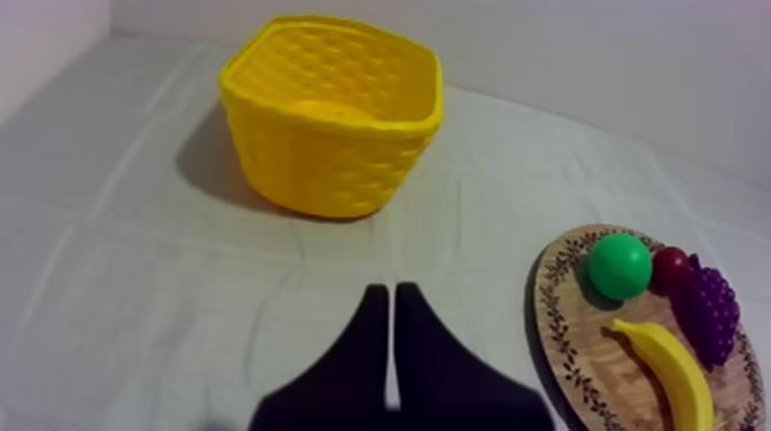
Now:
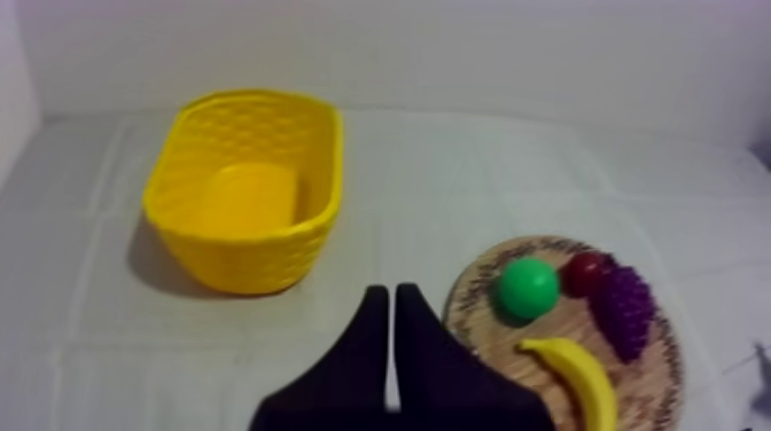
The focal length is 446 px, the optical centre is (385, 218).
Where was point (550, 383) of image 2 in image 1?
[637, 373]
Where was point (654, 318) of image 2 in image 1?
[736, 329]
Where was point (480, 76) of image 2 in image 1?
[569, 75]
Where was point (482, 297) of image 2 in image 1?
[570, 270]
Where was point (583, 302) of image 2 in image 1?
[666, 300]
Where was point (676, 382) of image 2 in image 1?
[757, 399]
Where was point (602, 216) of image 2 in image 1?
[680, 230]
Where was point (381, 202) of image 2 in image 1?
[464, 166]
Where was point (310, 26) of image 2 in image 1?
out of view
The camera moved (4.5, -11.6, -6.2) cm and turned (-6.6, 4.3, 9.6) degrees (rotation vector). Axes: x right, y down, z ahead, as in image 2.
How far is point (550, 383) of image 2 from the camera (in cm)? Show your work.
Same point in image 1: (637, 373)
Lens distortion: too large to triangulate
Depth ≈ 43.9 cm
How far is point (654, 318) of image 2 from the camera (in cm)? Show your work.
Same point in image 1: (736, 329)
Lens distortion: too large to triangulate
Depth ≈ 51.2 cm
